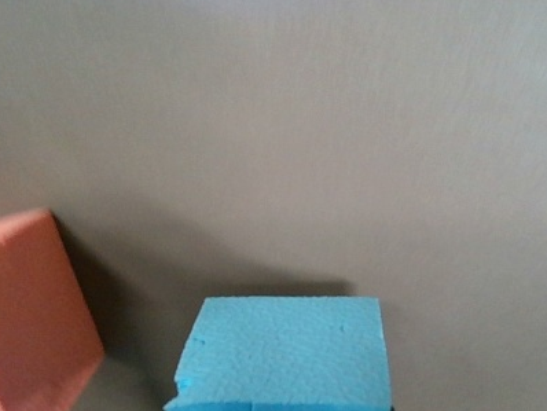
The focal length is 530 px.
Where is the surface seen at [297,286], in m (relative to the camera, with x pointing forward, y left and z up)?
(0.191, -0.009, -0.029)

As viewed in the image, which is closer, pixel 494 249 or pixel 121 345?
pixel 494 249

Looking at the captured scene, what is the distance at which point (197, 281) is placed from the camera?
0.633 feet

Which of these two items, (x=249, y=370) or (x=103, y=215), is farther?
(x=103, y=215)

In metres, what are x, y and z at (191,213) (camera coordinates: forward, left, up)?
(0.186, 0.028, -0.003)

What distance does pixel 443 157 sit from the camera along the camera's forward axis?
0.573ft

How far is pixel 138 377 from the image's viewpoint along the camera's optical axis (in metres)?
0.206

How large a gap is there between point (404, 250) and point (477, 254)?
0.026 metres

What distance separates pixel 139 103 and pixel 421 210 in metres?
0.099

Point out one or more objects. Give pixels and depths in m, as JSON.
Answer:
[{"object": "light blue block", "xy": [281, 385], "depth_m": 0.129}]

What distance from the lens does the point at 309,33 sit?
0.549 ft

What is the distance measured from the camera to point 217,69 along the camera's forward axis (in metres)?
0.172

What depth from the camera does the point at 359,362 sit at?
0.137 meters

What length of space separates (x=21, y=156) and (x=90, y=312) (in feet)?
0.196

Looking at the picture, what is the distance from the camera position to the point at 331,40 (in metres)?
0.167

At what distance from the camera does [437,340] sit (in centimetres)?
19.3

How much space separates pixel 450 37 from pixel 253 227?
8.8cm

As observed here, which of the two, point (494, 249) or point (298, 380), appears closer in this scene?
point (298, 380)
